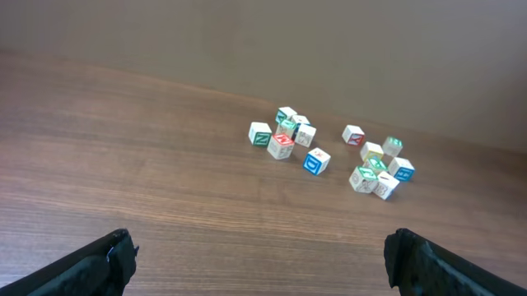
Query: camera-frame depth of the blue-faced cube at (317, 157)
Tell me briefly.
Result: The blue-faced cube at (317, 157) sits about 43.0 centimeters away.
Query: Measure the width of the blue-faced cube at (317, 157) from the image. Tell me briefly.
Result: My estimate is 3.4 centimeters.
